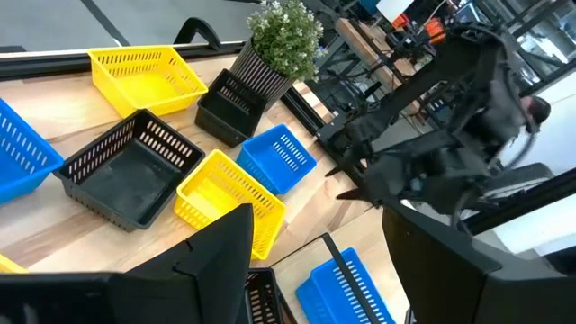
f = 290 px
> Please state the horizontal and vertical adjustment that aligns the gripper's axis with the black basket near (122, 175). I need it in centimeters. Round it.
24 centimetres to the left and 9 centimetres down
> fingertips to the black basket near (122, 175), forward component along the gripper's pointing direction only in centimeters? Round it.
around 27 centimetres
